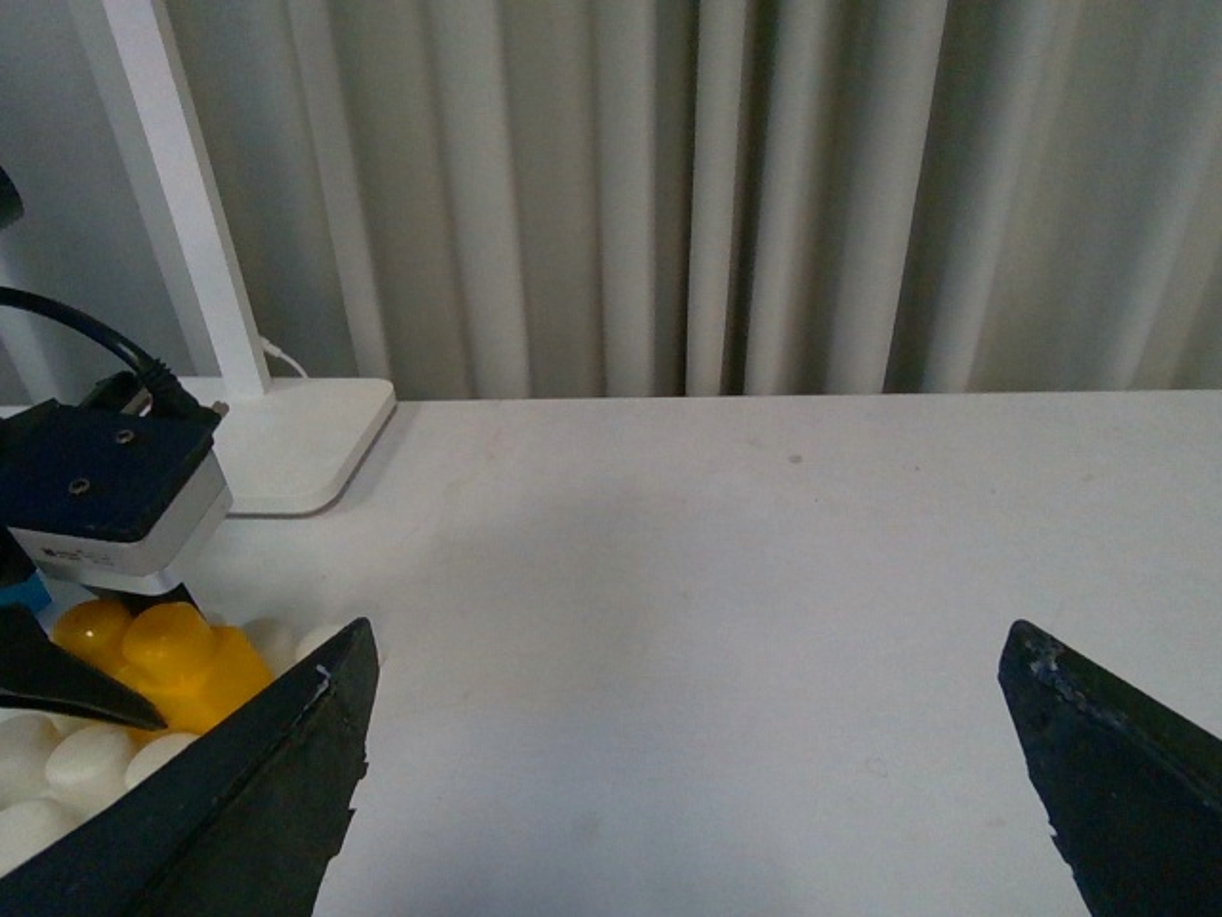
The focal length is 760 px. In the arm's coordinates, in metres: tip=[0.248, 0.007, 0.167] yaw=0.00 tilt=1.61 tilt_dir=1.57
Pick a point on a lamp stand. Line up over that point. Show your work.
Lamp stand: pixel (306, 447)
Going straight down, the gripper lands: below the image
Offset right in the image ~ -0.201 m
Offset up in the image ~ 0.341 m
Image right, in the arm's axes = (cos(yaw), sin(yaw)) = (cos(0.00), sin(0.00)) = (1.000, 0.000)
Image up, in the arm's axes = (-sin(yaw), cos(yaw)) = (0.000, 1.000)
Move = offset right * image right + offset up * image up = -0.201 * (1.000, 0.000) + 0.341 * (0.000, 1.000) = (-0.201, 0.341) m
Target = tip + move = (0.248, 0.007) + (-0.201, 0.341) = (0.047, 0.348) m
Length of the move = sqrt((-0.201)**2 + 0.341**2) = 0.396 m
Lined up before moving (within 0.02 m)? 0.396 >= 0.02, so no
